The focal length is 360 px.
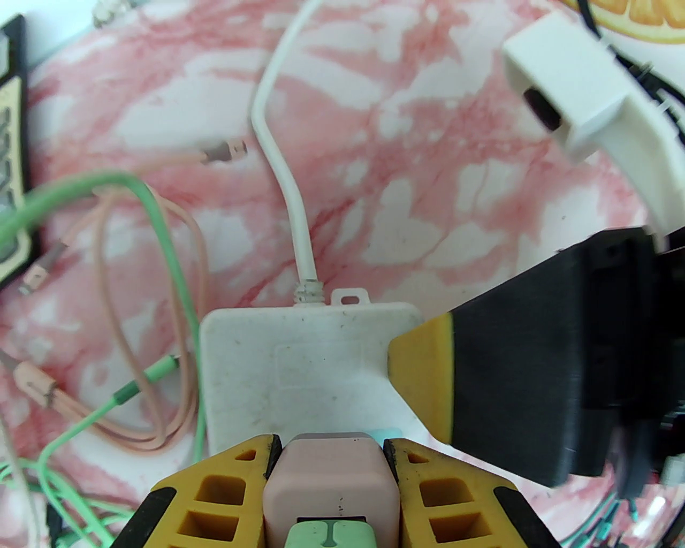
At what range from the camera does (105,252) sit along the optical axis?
0.137m

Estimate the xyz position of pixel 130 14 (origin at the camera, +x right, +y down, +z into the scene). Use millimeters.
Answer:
(-136, -176, 160)

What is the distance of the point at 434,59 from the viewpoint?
18.6cm

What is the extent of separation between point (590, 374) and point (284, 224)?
12.7 cm

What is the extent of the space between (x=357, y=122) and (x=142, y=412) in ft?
0.547

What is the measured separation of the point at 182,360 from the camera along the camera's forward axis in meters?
0.134

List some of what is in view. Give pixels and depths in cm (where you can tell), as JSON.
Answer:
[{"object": "pink plug", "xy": [332, 481], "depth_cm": 5.9}, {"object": "white cord", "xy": [283, 176]}]

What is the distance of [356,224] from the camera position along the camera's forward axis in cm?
15.8

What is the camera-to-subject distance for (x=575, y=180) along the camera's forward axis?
0.624ft

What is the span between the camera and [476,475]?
0.068 meters

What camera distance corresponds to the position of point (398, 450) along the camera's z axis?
3.17 inches

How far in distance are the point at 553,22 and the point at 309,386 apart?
146 mm

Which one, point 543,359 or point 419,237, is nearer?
point 543,359

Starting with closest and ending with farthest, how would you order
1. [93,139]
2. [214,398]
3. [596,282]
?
1. [596,282]
2. [214,398]
3. [93,139]

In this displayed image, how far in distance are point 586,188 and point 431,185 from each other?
127 millimetres

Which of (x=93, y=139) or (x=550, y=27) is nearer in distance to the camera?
(x=550, y=27)

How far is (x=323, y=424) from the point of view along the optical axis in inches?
4.33

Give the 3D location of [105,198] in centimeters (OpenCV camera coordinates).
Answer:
(-10.6, -3.6, 14.0)
